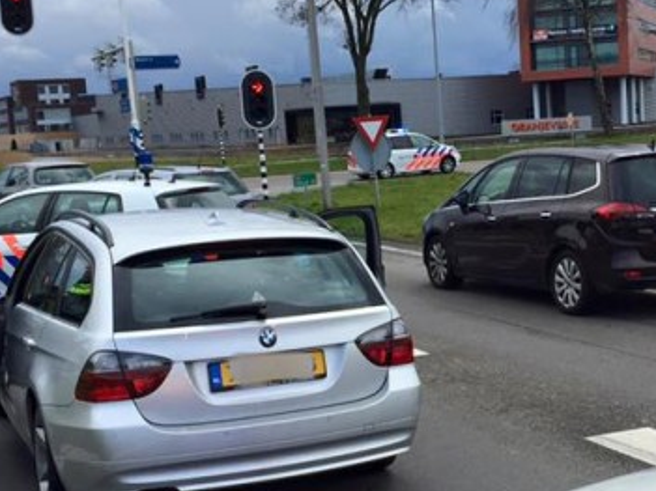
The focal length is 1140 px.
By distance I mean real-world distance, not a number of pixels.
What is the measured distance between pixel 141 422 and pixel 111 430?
130mm

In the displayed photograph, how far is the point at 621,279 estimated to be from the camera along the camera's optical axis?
10948 millimetres

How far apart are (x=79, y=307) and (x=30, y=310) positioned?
0.93 metres

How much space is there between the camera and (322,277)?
586cm

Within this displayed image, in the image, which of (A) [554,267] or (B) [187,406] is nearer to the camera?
(B) [187,406]

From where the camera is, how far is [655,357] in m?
9.25

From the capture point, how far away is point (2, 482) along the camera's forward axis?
682cm

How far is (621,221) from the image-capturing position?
10.9 meters

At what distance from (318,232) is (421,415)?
225 centimetres

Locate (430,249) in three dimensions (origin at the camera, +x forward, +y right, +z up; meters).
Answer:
(14.30, 1.29, -0.05)

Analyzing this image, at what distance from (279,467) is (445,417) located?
8.42ft

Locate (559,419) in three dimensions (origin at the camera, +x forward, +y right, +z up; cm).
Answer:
(738, 152, -114)

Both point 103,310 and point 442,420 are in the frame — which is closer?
point 103,310

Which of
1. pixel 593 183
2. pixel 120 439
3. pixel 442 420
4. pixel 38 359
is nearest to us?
pixel 120 439

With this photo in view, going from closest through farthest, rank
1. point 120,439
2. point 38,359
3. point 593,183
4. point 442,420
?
1. point 120,439
2. point 38,359
3. point 442,420
4. point 593,183

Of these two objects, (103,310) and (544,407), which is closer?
(103,310)

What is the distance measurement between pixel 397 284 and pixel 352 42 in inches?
1563

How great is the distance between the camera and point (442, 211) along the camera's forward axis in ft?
46.1

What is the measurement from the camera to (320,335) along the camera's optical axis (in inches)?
217

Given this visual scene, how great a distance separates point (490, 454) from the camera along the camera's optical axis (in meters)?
6.65

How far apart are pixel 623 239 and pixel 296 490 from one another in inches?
227

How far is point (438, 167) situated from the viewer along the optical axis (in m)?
43.0

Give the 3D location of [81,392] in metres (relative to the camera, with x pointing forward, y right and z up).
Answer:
(5.32, -1.10, -0.67)
